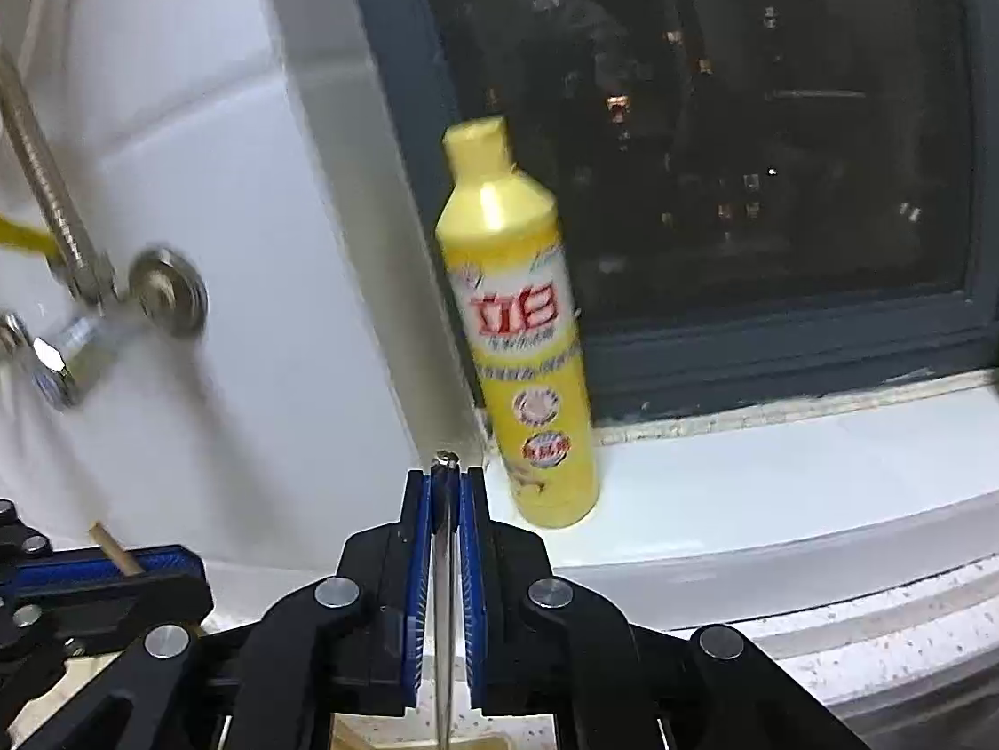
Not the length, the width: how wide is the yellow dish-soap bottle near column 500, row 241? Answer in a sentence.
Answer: Side to side, the width of the yellow dish-soap bottle near column 500, row 241 is about 5.6cm.
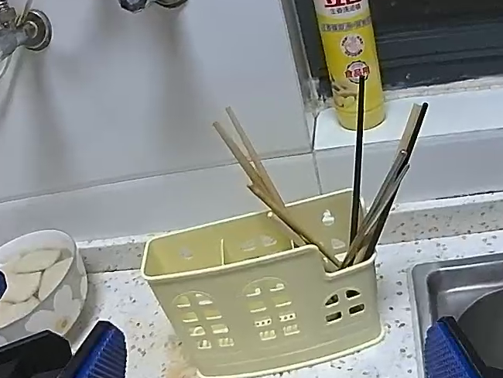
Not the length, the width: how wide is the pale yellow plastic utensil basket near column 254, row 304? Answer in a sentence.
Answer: Side to side, the width of the pale yellow plastic utensil basket near column 254, row 304 is about 18.5cm.
